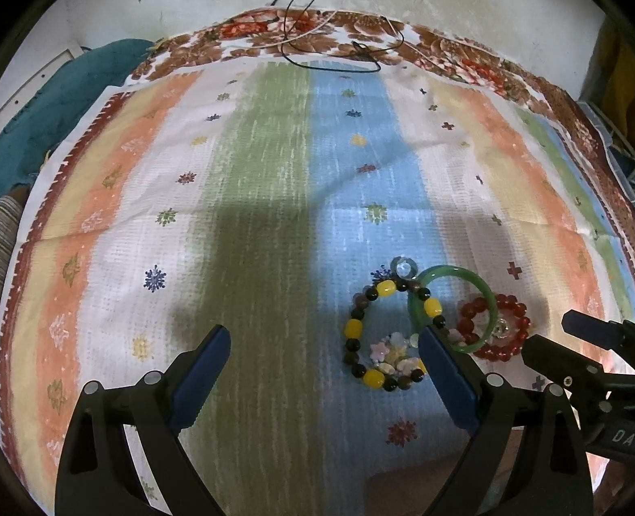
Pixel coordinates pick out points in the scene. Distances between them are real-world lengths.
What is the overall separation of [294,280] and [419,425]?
5.56 inches

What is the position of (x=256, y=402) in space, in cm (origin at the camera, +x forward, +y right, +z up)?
(13.9, -4.0, -9.3)

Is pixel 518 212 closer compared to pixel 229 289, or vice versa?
pixel 229 289

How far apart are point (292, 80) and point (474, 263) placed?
0.38m

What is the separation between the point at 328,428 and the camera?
13.3 cm

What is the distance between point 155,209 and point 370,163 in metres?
0.22

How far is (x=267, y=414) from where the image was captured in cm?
13.5

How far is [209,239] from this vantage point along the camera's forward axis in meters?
0.19

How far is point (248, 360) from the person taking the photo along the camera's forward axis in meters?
0.15

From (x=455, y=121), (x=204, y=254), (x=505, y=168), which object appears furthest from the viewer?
(x=455, y=121)

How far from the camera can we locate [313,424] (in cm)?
13.4

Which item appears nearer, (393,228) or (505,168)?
(393,228)

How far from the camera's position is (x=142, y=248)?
0.18 metres

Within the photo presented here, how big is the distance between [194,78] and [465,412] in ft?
1.90

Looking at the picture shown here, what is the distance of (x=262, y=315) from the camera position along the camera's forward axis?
16.9cm

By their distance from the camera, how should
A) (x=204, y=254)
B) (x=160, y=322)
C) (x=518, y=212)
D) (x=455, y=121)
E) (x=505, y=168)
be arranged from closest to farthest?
(x=160, y=322) < (x=204, y=254) < (x=518, y=212) < (x=505, y=168) < (x=455, y=121)

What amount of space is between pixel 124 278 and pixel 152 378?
15.7 cm

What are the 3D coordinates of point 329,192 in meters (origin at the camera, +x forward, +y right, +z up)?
(0.222, 0.010, 0.059)

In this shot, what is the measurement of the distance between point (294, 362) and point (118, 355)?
0.473ft

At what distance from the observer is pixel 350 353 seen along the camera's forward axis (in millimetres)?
160

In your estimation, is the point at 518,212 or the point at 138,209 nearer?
the point at 138,209

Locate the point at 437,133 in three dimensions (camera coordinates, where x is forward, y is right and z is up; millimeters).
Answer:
(282, 163, 170)

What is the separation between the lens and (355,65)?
1.269 feet
